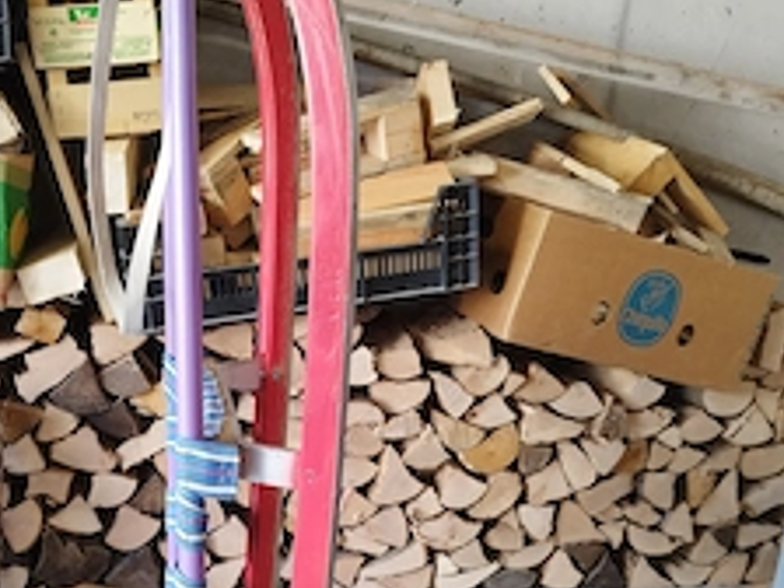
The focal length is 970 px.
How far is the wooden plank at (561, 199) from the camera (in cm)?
192.0
